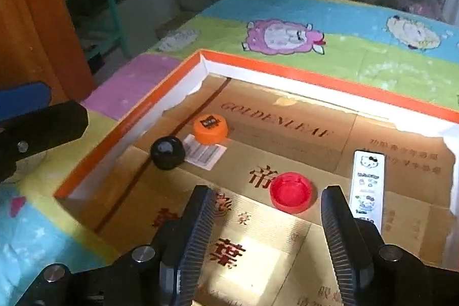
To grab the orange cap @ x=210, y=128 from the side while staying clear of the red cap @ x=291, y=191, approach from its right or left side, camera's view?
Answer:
left
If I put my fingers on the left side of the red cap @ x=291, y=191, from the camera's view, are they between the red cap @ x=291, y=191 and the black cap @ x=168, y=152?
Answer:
yes
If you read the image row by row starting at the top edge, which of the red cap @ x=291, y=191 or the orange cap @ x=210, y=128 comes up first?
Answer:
the orange cap
